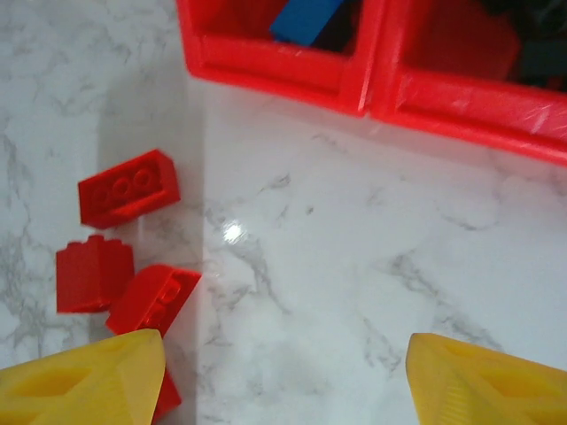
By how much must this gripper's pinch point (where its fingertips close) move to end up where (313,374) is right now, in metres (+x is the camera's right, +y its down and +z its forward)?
(0.015, 0.048, 0.091)

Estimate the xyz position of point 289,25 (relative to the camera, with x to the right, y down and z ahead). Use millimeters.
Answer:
(4, -112, 204)

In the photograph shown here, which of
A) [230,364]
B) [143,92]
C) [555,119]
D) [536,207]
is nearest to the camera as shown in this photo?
[555,119]

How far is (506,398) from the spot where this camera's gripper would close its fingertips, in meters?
0.051

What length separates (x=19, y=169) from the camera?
0.286 meters

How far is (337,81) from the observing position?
0.180 meters

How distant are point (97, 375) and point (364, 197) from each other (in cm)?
16.3

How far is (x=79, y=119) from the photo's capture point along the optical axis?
0.924 feet

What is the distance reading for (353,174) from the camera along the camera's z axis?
0.206 meters

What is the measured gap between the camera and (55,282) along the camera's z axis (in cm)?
24.7

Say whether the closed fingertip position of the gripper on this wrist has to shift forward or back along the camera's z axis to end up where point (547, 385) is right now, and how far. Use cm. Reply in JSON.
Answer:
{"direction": "back", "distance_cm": 2.9}

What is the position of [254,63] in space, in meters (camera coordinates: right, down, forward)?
(-0.016, -0.088, 0.200)

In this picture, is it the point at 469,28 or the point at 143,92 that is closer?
the point at 469,28

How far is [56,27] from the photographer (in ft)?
1.053

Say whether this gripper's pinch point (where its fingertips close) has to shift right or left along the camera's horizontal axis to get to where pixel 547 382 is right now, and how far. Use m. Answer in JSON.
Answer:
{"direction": "right", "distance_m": 0.049}

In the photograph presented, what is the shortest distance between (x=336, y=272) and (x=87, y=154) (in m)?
0.212

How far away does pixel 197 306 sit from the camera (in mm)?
212

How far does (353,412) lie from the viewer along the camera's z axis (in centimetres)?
17.4

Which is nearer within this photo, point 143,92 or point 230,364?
point 230,364

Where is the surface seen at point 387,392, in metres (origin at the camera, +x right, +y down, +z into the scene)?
(0.052, 0.088, 0.172)

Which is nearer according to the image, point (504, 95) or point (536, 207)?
point (504, 95)

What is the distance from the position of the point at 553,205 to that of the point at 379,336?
0.109 m

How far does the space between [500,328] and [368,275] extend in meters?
0.066

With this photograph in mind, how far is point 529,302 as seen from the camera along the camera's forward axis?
16.5 cm

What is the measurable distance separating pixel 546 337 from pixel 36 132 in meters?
0.378

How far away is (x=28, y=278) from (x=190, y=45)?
20.3 centimetres

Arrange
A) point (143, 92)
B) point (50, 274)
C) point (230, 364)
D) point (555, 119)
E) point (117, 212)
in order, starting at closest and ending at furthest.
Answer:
point (555, 119) → point (230, 364) → point (117, 212) → point (50, 274) → point (143, 92)
